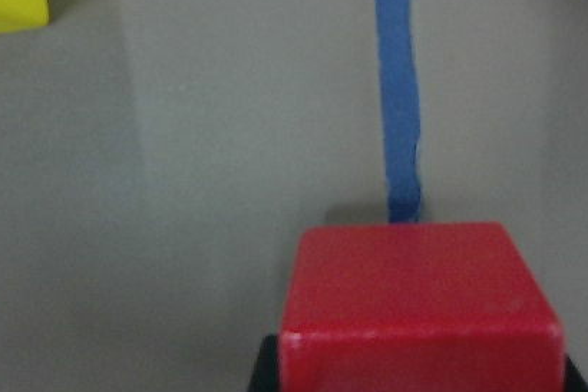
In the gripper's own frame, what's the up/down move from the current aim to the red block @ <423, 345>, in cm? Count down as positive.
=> -2.5
